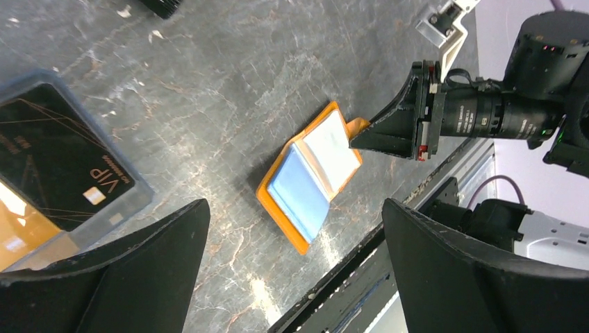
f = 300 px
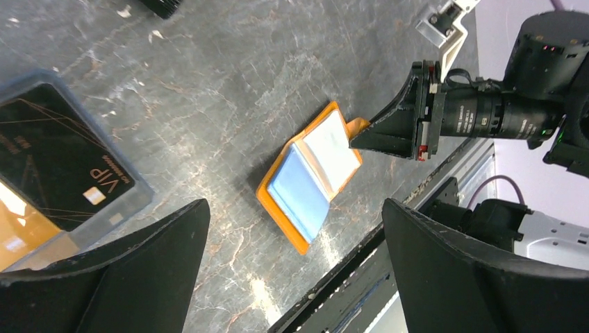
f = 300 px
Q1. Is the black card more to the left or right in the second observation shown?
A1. Left.

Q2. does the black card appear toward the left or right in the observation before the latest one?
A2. Left.

